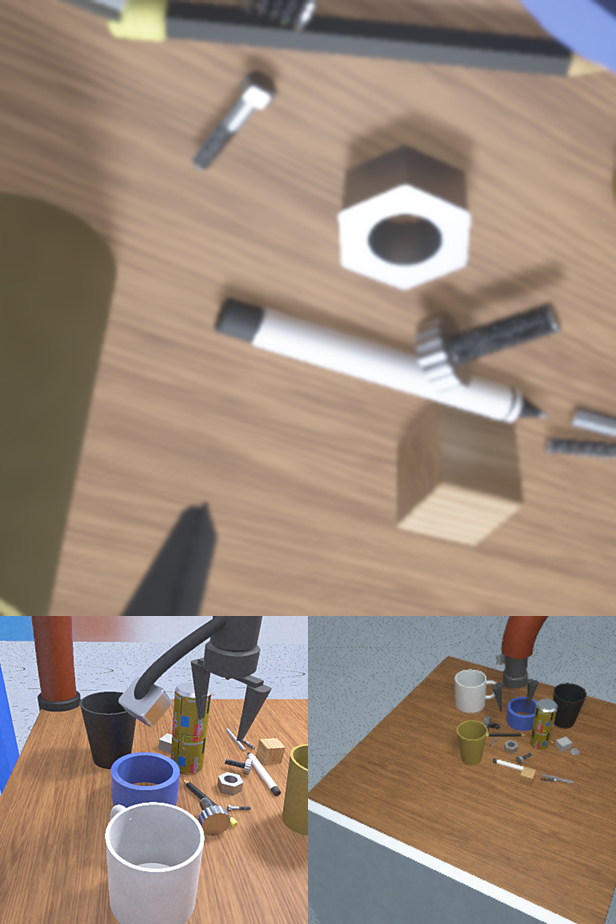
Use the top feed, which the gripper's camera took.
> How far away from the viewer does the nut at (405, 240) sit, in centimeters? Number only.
22.3
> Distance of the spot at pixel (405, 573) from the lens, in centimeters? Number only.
39.6
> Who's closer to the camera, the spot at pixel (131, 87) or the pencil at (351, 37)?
pencil at (351, 37)
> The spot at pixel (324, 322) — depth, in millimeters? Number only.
264
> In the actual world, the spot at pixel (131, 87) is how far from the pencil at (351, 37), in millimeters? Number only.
58
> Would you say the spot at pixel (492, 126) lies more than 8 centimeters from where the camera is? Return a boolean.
True
